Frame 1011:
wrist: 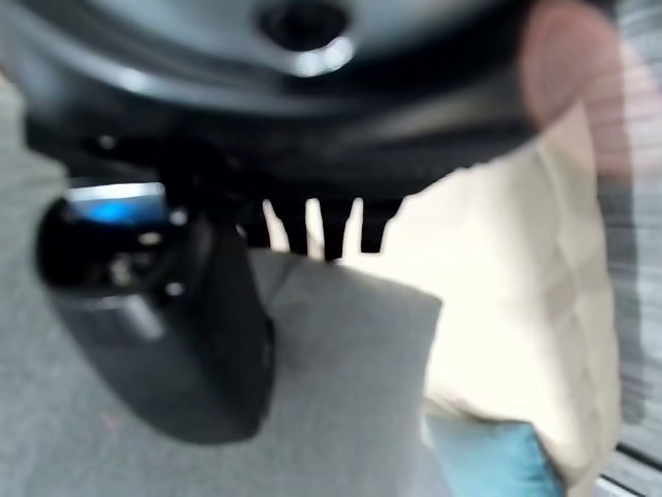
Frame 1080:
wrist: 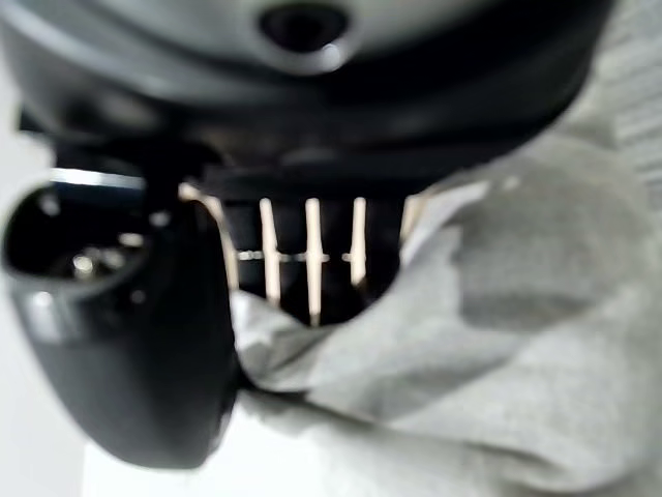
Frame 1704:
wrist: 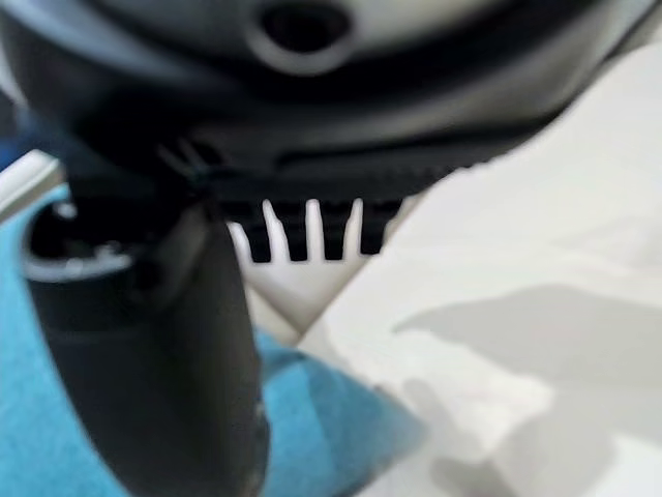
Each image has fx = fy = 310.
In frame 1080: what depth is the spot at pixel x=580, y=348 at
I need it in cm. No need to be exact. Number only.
9
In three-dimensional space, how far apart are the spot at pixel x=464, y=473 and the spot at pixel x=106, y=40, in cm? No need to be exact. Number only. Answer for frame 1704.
25
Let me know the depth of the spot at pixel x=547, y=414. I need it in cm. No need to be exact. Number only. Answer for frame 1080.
9
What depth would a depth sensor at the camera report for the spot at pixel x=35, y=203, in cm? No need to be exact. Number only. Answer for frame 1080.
6
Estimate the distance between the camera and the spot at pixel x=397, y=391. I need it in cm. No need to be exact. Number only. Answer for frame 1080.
10
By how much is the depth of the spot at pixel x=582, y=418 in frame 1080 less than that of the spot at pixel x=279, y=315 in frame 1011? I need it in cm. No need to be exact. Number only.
4
